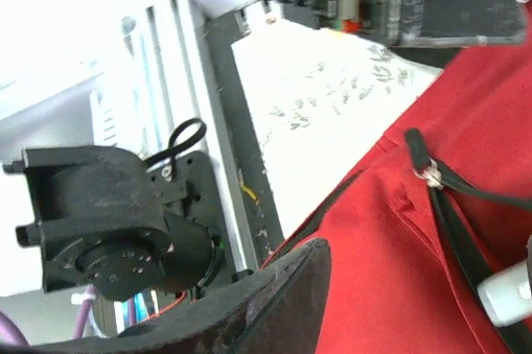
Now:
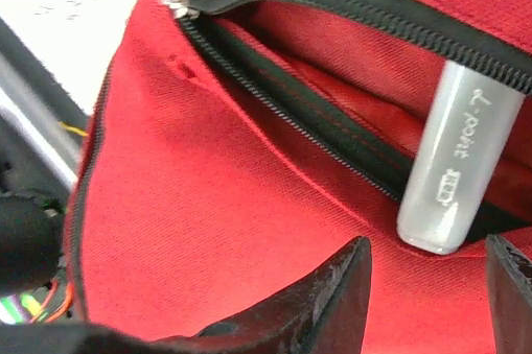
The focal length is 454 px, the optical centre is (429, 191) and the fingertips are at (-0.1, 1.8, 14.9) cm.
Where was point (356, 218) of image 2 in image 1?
[480, 347]
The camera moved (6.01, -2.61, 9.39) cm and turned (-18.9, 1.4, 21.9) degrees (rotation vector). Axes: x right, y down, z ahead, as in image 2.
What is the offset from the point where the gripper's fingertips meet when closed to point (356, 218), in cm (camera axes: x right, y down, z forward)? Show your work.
Match in image 1: (480, 347)
Lens distortion: small
With the camera's turn undone = (480, 347) rotated by (18.9, -1.4, -21.9) degrees = (491, 168)
Parallax in x = 491 - 356 = 135 px
Pixels from centre = 491 - 429 = 62 px
Depth = (focal length * move right - pixels from centre * move ahead) / parallax = (454 * 6.01 - 62 * 9.39) / 135 = (2728.54 - 582.18) / 135 = 2146.36 / 135 = 15.9 cm
Right of the camera = (x - centre x) * depth / focal length = (356 - 429) * 15.9 / 454 = -2.6 cm
Down from the camera = (y - centre y) * depth / focal length = (218 - 191) * 15.9 / 454 = 0.9 cm
From the fingertips = (right, down, depth) - fingertips = (-2.6, 0.9, 15.9) - (-0.1, 1.8, 14.9) = (-2.5, -0.9, 1.0) cm
Would the fingertips close on that exact spot? maybe
